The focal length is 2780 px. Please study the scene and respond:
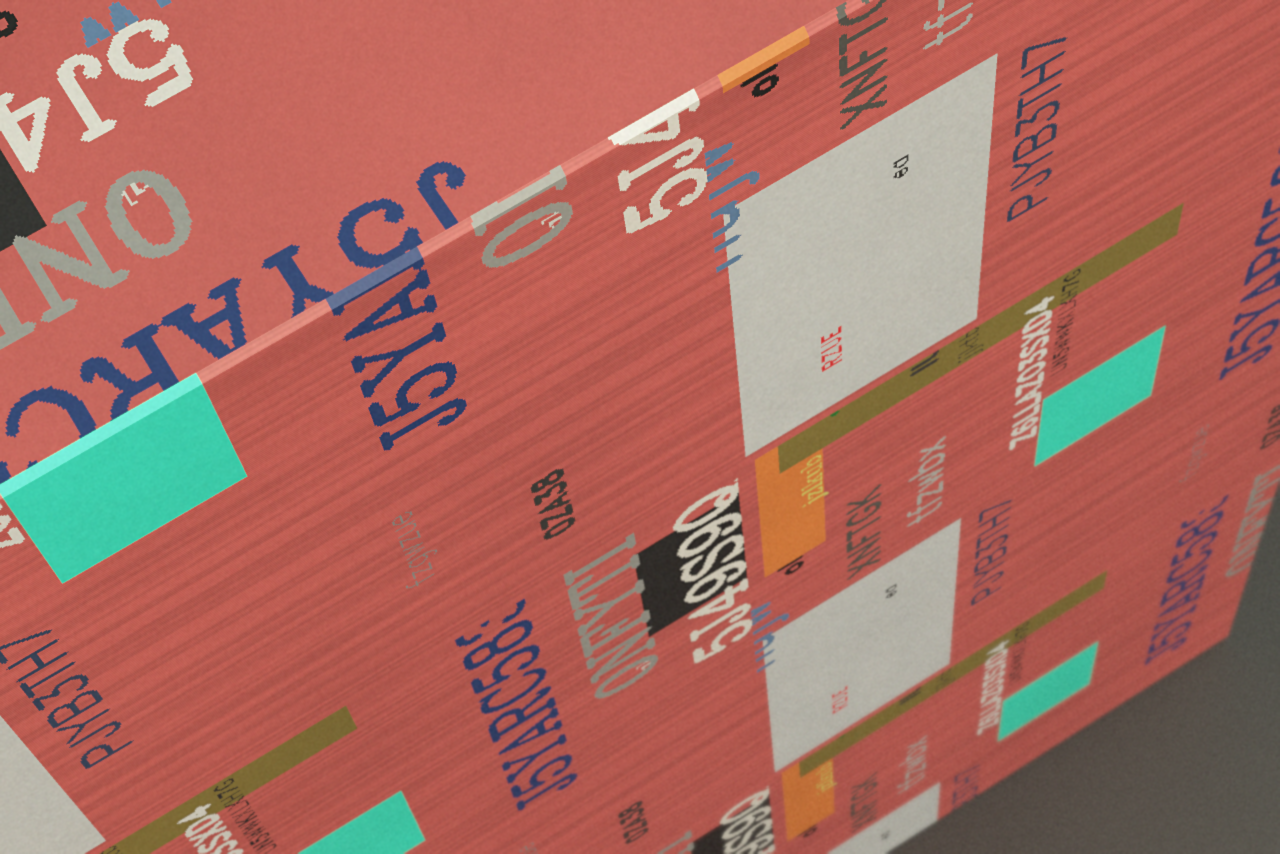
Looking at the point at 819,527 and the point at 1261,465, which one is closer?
the point at 819,527

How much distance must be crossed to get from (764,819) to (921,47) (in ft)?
0.66

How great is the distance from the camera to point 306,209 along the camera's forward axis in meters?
0.24

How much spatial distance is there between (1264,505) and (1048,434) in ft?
0.32

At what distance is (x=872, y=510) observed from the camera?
352mm

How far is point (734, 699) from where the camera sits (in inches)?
14.98

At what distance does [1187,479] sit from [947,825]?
105mm

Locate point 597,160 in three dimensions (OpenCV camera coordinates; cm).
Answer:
(-0.4, -2.3, 24.4)

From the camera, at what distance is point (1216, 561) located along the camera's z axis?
0.46m

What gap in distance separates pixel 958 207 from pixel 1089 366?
0.219 ft

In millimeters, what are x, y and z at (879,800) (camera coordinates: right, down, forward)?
(40, 62, 463)

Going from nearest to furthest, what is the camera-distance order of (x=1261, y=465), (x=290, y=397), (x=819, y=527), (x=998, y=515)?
(x=290, y=397) → (x=819, y=527) → (x=998, y=515) → (x=1261, y=465)

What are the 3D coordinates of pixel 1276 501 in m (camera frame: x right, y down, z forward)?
(0.119, 0.014, 0.518)

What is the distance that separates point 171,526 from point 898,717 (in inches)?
7.84

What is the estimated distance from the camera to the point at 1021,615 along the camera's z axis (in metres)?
0.42

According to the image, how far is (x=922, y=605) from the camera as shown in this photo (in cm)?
39.3

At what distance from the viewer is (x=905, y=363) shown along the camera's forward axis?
0.32 m

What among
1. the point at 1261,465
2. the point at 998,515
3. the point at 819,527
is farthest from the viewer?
the point at 1261,465

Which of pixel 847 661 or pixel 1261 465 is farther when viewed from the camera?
pixel 1261 465

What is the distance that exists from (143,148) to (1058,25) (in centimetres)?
9.0

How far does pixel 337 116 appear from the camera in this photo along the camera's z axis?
0.807 ft

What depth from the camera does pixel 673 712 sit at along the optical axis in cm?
37.1

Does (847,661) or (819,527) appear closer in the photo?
(819,527)
